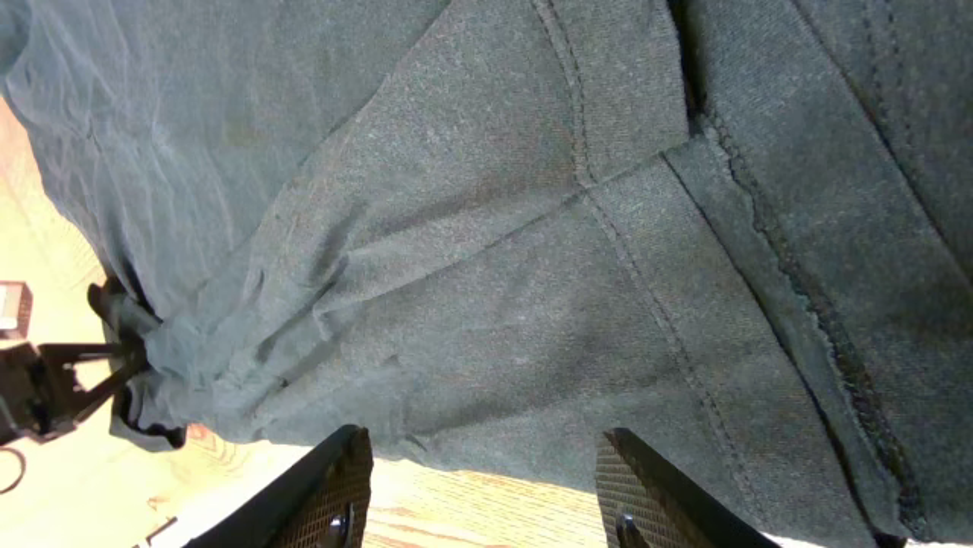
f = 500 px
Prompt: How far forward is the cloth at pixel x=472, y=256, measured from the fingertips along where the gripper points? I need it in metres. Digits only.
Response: 0.075

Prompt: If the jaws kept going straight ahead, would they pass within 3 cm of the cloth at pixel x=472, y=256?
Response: Yes.

